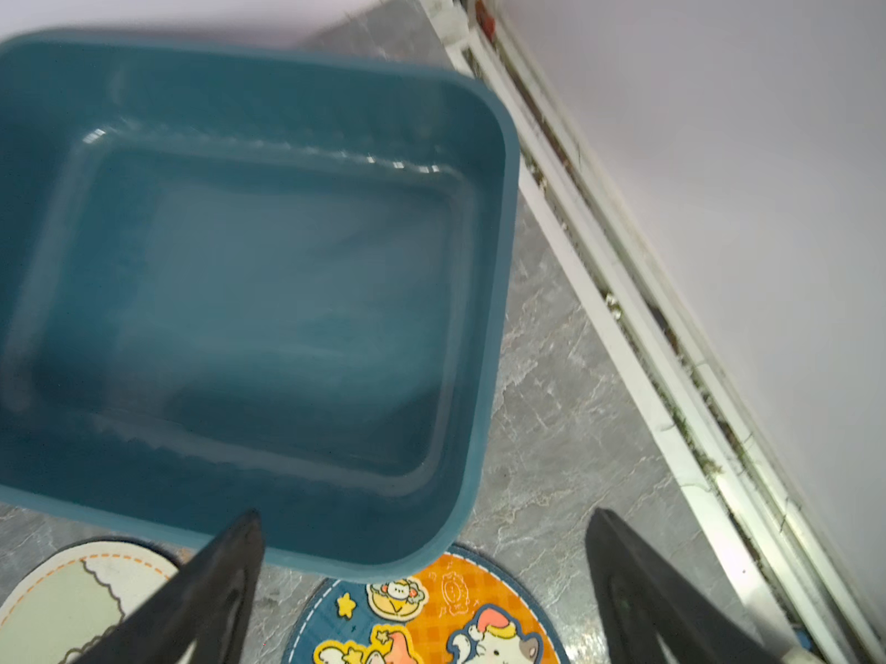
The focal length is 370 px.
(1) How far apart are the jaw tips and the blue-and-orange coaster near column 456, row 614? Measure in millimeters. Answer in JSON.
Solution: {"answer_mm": 173}
